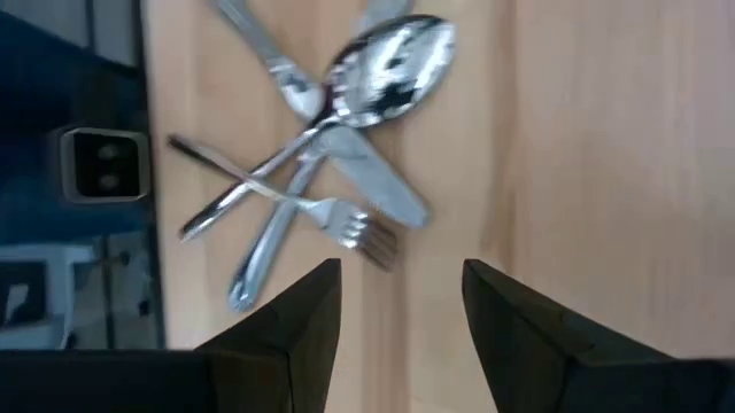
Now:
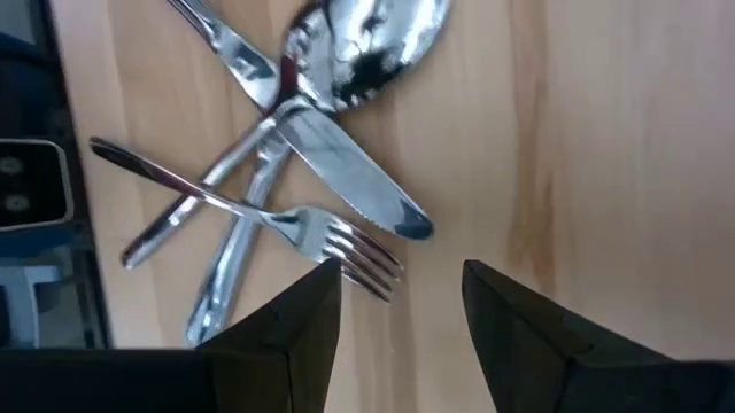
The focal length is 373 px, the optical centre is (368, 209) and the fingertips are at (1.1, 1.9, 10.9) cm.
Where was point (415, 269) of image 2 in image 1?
[411, 247]
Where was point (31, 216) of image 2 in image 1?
[116, 192]
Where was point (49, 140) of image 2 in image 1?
[133, 135]
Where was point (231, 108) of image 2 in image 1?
[280, 116]
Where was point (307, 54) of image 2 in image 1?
[343, 84]
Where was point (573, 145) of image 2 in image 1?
[533, 159]
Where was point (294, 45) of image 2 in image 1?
[333, 76]
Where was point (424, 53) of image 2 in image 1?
[433, 86]
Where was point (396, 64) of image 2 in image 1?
[411, 94]
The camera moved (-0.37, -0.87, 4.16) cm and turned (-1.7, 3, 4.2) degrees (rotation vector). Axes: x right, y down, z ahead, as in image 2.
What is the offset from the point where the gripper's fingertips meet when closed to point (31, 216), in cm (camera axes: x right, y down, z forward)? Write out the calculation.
Same point in image 1: (116, 192)
Lens distortion: small
Without the rotation = (116, 192) rotated by (1.7, -3, -4.2) degrees = (85, 200)
Disparity in x = 85 − 31 = 54 px
Pixels from centre = 85 − 368 = -283 px
Depth = (focal length × move right − pixels from centre × move ahead) / disparity = (373 × (-0.37) − (-283) × 4.16) / 54 = (-138.01 − (-1177.28)) / 54 = 1039.27 / 54 = 19.2 cm
Right of the camera ≈ -17.5 cm
Down from the camera ≈ 0.3 cm
Offset = (right, down, depth) − fingertips = (-17.5, 0.3, 19.2) − (1.1, 1.9, 10.9) = (-18.6, -1.6, 8.3) cm
Between the fingers? no
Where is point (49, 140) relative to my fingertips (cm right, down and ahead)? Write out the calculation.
Same point in image 1: (133, 135)
Lens distortion: small
Without the rotation = (133, 135) rotated by (1.7, -3, -4.2) degrees = (98, 139)
Disparity in x = 98 − 49 = 49 px
Pixels from centre = 98 − 368 = -270 px
Depth = (focal length × move right − pixels from centre × move ahead) / disparity = (373 × (-0.37) − (-270) × 4.16) / 49 = (-138.01 − (-1123.2)) / 49 = 985.19 / 49 = 20.1 cm
Right of the camera ≈ -17.4 cm
Down from the camera ≈ -3.8 cm
Offset = (right, down, depth) − fingertips = (-17.4, -3.8, 20.1) − (1.1, 1.9, 10.9) = (-18.5, -5.7, 9.2) cm
Between the fingers? no
